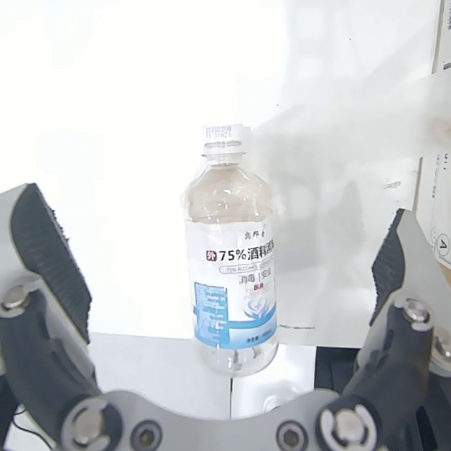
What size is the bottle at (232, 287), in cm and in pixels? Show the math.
True size ≈ 17.0 cm
Opposite edges: (224, 125), (237, 376)
Size in the image = √((237 − 224)² + (376 − 125)²) = 251 px
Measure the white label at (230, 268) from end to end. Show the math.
True size ≈ 8.4 cm
Opposite edges: (229, 223), (233, 348)
Size in the image = √((233 − 229)² + (348 − 223)²) = 125 px
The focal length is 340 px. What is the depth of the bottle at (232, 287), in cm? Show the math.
Depth = focal length × true size / size in the image = 340 × 17.0 / 251 = 23.0 cm
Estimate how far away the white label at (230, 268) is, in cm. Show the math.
Depth = focal length × true size / size in the image = 340 × 8.4 / 125 = 22.8 cm
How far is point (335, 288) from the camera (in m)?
0.296
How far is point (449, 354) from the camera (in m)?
0.085
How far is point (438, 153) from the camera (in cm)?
24.6
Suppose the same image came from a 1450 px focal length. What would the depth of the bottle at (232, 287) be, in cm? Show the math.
Depth = focal length × true size / size in the image = 1450 × 17.0 / 251 = 98.2 cm
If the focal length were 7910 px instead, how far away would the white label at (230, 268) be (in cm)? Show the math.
Depth = focal length × true size / size in the image = 7910 × 8.4 / 125 = 531.6 cm
